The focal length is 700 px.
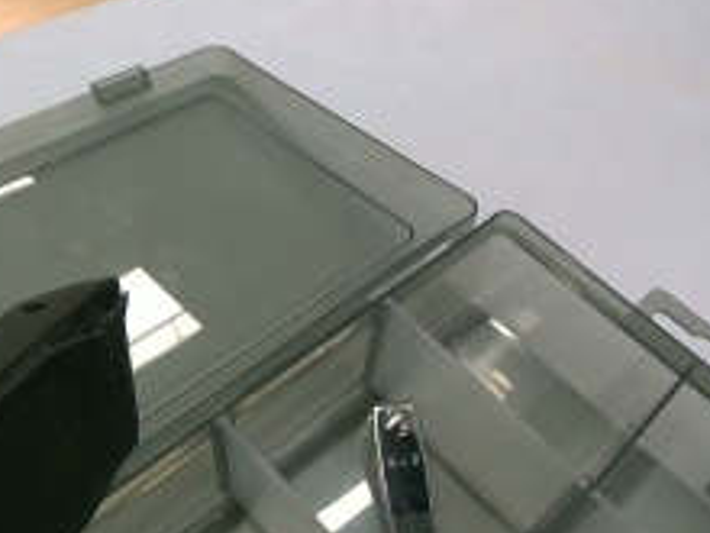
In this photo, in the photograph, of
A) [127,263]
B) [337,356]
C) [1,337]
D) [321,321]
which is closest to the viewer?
[1,337]

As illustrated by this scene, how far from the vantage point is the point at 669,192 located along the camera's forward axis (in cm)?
26.9

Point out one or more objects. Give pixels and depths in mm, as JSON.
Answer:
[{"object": "small metal nail clipper", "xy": [408, 521], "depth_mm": 171}]

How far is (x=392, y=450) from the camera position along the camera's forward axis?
0.182 metres

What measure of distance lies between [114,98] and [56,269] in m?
0.075

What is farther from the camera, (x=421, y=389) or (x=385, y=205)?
(x=385, y=205)

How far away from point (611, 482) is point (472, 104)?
164mm

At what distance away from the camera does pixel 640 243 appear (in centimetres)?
25.0

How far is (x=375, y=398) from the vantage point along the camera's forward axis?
19.7 centimetres

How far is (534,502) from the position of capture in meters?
0.160

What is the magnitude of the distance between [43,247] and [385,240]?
4.09 inches

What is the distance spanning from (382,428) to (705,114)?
0.219 metres

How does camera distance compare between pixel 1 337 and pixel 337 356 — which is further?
pixel 337 356

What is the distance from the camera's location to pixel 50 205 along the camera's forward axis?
0.228m

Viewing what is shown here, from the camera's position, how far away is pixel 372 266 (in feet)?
0.732

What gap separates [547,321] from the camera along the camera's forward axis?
0.200 m

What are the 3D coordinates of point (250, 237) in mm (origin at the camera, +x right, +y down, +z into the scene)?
(-33, -9, 227)

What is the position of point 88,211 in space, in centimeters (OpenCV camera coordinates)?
(-8.4, -1.7, 22.8)
